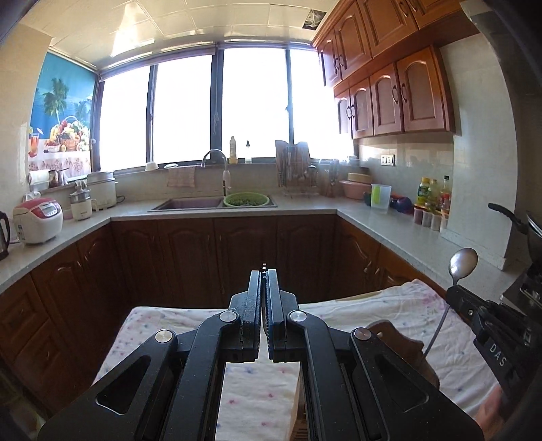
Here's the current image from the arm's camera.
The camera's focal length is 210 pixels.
greater camera distance (the surface at (290,355), the surface at (178,318)): surface at (178,318)
depth of the surface at (180,272) (mm): 1234
distance the surface at (331,70) to the surface at (272,218) (mm): 1295
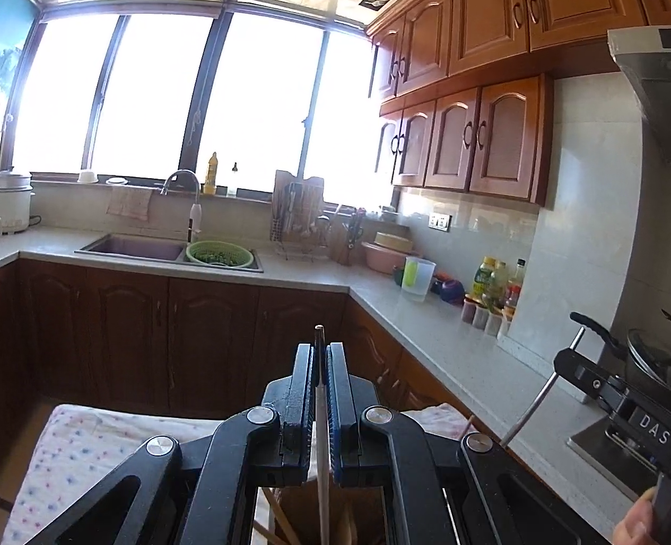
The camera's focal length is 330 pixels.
greater camera distance (the surface at (190,355), the surface at (411,253)): surface at (411,253)
depth of the surface at (356,128) (mm): 1935
distance the surface at (411,253) to the surface at (319,278) (mm): 687
